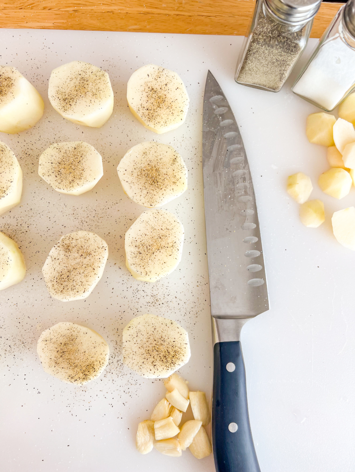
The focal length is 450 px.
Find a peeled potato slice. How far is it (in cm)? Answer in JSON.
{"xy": [73, 352], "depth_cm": 34.4}
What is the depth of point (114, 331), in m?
0.361
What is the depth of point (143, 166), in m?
0.353
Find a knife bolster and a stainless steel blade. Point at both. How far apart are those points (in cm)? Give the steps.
Knife bolster: pixel (227, 329), depth ≈ 34.9 cm
Stainless steel blade: pixel (230, 214), depth ≈ 35.8 cm
Difference in the image plane ≈ 9.0 cm
Depth difference = 35.8 - 34.9 = 0.9 cm
Straight-line distance = sqrt(difference in the image plane^2 + depth difference^2) = sqrt(9.0^2 + 0.9^2) = 9.0 cm
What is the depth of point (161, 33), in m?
0.388
